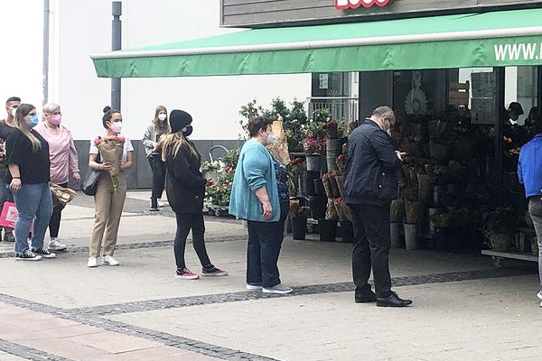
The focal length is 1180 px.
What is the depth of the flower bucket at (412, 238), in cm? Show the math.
Opposite edges: (410, 223), (413, 250)
True span: about 32.7 cm
Span in the image = sqrt((413 - 410)^2 + (250 - 223)^2) = 27 px
Depth = focal length * true span / span in the image = 1180 * 32.7 / 27 = 1429.1 cm
